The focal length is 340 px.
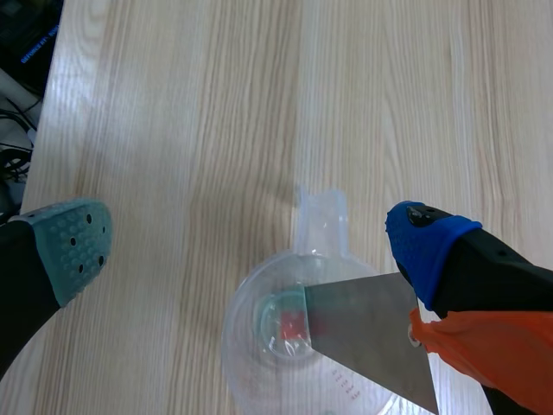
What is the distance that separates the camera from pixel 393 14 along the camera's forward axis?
1.047ft

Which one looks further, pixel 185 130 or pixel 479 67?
pixel 479 67

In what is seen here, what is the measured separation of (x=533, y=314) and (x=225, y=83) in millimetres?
276

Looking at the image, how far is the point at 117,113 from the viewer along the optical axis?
0.28 m

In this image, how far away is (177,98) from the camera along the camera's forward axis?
284 mm

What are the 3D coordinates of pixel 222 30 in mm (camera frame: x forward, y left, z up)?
(298, 53, 155)

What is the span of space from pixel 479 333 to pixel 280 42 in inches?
11.43

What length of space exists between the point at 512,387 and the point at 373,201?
22.2 cm

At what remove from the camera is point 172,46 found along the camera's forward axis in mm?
291

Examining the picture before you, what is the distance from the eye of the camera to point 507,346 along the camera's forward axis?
0.07 metres

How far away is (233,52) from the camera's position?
29.6 centimetres

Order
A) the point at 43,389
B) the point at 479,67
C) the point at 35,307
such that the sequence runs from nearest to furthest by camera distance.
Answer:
the point at 35,307 → the point at 43,389 → the point at 479,67

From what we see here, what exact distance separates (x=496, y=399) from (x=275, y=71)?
0.28 meters

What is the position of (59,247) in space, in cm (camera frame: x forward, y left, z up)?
(8.9, 5.9, -1.1)

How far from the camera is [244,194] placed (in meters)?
0.27

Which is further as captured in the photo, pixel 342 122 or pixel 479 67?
pixel 479 67

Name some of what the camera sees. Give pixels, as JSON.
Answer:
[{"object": "metal scraper", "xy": [367, 333]}]

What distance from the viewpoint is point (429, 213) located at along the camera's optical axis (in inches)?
3.82
